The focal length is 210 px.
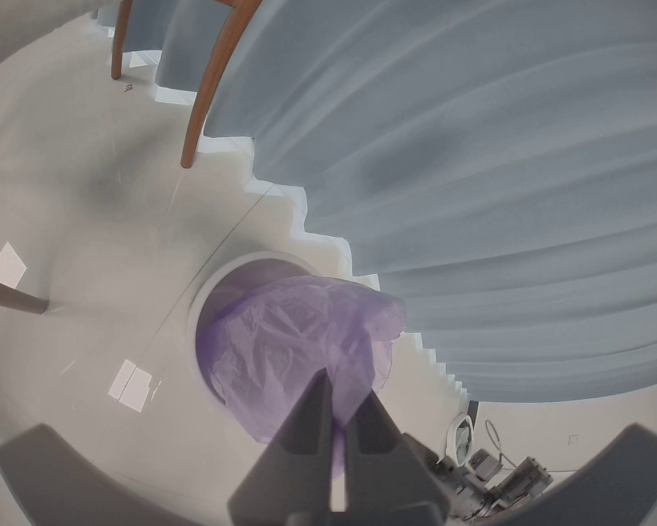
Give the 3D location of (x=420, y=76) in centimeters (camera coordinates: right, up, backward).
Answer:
(13.7, 28.2, -24.1)

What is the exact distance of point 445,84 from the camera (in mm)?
254

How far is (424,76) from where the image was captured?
0.787ft

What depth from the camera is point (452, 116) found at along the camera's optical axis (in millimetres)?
301

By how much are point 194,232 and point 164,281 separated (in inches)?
4.86

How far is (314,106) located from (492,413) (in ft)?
7.84

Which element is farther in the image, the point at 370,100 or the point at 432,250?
the point at 432,250

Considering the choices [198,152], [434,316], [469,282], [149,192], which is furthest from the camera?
[434,316]

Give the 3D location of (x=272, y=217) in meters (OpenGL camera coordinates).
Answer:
(-0.152, 0.123, -0.567)

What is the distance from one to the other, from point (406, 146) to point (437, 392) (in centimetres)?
133.4

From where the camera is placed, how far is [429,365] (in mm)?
1042

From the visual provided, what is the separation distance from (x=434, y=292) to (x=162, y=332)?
2.398 feet

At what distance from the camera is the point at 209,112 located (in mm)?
363

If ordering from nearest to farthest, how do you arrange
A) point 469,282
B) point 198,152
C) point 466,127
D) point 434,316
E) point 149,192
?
point 466,127 < point 149,192 < point 198,152 < point 469,282 < point 434,316

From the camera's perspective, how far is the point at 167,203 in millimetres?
385

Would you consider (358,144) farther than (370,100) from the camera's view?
Yes

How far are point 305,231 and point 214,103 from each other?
38.1cm

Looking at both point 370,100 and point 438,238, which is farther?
point 438,238

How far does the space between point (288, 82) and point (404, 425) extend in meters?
1.29

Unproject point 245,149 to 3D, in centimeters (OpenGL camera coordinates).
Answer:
(-23.0, 31.5, -52.9)

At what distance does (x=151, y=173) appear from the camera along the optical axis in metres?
0.36

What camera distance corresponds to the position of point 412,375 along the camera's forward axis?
915 mm

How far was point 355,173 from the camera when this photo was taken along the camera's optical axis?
0.46 meters
